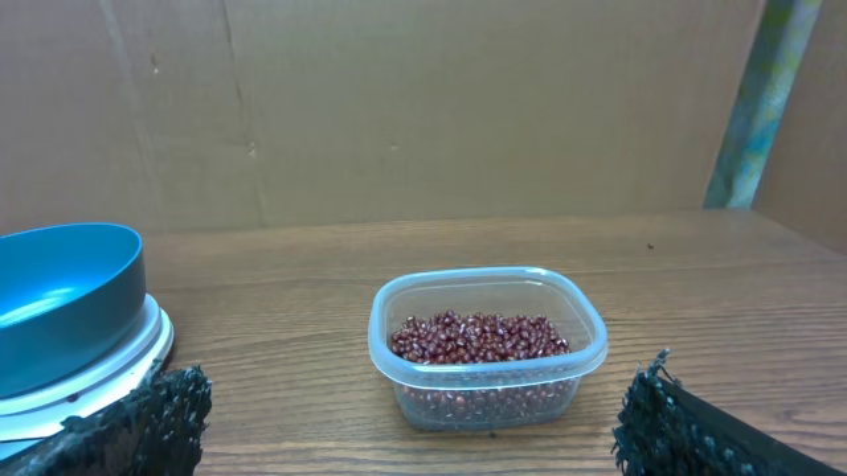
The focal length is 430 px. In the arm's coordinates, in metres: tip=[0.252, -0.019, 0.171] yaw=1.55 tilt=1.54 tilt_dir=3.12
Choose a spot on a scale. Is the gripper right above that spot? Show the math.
Scale: pixel (36, 410)
Going straight down, the gripper lands: below the image
Gap right in the image ~ -0.266 m
Gap up in the image ~ 0.138 m
Image right, in the arm's axes = (cos(yaw), sin(yaw)) = (cos(1.55), sin(1.55)) = (0.021, 1.000)
Image up, in the arm's axes = (-sin(yaw), cos(yaw)) = (-1.000, 0.021)
Move = gap right * image right + gap up * image up = -0.266 * (0.021, 1.000) + 0.138 * (-1.000, 0.021) = (-0.144, -0.263) m
Goal = tip + move = (0.252, -0.019) + (-0.144, -0.263) = (0.108, -0.282) m
Distance to move = sqrt((-0.144)**2 + (-0.263)**2) = 0.300 m
Lined up (within 0.02 m)? 0.300 >= 0.02, so no
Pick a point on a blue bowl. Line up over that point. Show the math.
Blue bowl: pixel (72, 265)
Going straight down, the gripper lands: below the image
Gap right in the image ~ -0.317 m
Gap up in the image ~ 0.261 m
Image right, in the arm's axes = (cos(yaw), sin(yaw)) = (cos(1.55), sin(1.55)) = (0.021, 1.000)
Image up, in the arm's axes = (-sin(yaw), cos(yaw)) = (-1.000, 0.021)
Move = gap right * image right + gap up * image up = -0.317 * (0.021, 1.000) + 0.261 * (-1.000, 0.021) = (-0.268, -0.312) m
Goal = tip + move = (0.252, -0.019) + (-0.268, -0.312) = (-0.016, -0.331) m
Distance to move = sqrt((-0.268)**2 + (-0.312)**2) = 0.411 m
Already lined up (within 0.02 m)? 0.411 >= 0.02, so no
